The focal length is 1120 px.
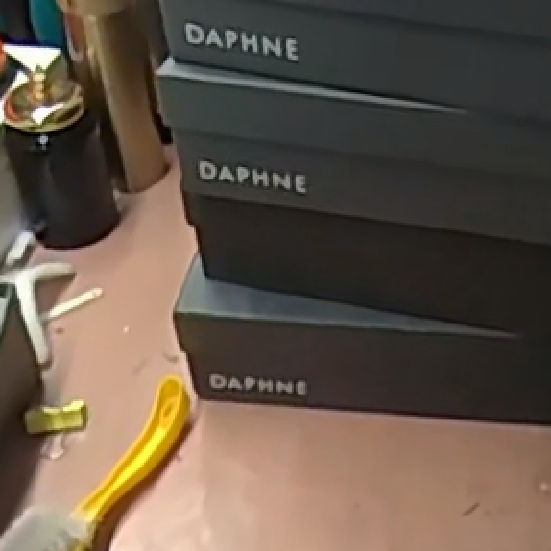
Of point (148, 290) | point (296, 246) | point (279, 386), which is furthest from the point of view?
point (148, 290)

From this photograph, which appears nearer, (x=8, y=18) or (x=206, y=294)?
(x=206, y=294)

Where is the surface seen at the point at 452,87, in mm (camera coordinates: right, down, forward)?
(97, -103, 603)

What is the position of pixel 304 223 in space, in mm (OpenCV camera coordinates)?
(19, -34, 728)

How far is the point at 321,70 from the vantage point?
0.637 m

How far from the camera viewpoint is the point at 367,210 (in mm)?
695

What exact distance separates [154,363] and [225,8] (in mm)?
331

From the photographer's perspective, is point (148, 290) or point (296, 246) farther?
point (148, 290)

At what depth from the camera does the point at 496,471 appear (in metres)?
0.772

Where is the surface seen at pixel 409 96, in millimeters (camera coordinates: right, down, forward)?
(76, -101, 620)

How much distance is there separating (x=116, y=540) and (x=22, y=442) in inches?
4.33

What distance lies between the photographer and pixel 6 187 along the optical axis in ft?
3.211

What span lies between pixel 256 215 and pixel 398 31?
0.614 feet

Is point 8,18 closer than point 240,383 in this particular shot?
No

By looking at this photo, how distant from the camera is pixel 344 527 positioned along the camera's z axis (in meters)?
0.759

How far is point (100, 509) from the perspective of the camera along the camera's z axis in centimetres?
75.8

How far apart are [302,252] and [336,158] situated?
4.08 inches

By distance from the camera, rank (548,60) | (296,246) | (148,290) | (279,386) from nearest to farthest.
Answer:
1. (548,60)
2. (296,246)
3. (279,386)
4. (148,290)

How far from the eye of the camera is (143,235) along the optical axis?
101.3cm

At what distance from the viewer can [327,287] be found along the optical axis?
2.541 ft

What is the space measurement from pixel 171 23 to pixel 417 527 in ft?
1.199

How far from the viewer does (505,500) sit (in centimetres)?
75.8
